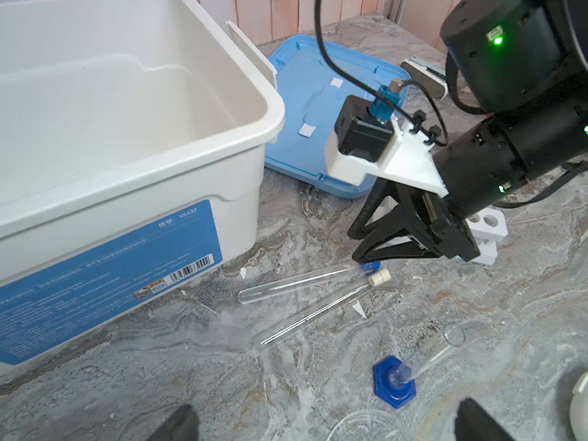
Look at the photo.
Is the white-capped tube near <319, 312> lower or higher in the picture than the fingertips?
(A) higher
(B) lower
(A) higher
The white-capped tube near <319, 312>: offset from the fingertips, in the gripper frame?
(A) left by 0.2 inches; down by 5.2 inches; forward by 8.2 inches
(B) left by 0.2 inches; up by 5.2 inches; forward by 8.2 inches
(A) left by 0.2 inches; down by 5.2 inches; forward by 8.2 inches
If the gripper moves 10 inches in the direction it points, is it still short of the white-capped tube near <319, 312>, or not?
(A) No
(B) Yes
(A) No
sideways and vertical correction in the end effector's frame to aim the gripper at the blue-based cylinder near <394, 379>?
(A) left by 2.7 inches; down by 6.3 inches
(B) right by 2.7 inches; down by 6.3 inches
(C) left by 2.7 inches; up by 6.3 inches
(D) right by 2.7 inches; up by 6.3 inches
(B) right by 2.7 inches; down by 6.3 inches
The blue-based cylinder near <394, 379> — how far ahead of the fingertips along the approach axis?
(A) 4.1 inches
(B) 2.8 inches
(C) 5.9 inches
(C) 5.9 inches
